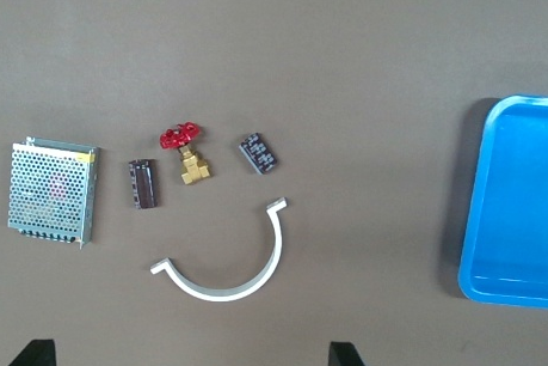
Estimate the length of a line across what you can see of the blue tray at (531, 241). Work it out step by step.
Actual size ≈ 25.9 cm
Opposite edges: (527, 305), (544, 98)
Size in pixels = sqrt((544 - 527)^2 + (305 - 98)^2) = 208 px
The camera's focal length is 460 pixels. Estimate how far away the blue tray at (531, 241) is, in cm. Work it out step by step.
Depth = focal length * actual size / size in pixels = 460 * 25.9 / 208 = 57.3 cm
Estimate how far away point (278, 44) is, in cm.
58.0
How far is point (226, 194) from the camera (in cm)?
61.5
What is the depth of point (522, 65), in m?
0.57
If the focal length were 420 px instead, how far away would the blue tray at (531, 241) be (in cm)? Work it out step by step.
Depth = focal length * actual size / size in pixels = 420 * 25.9 / 208 = 52.3 cm
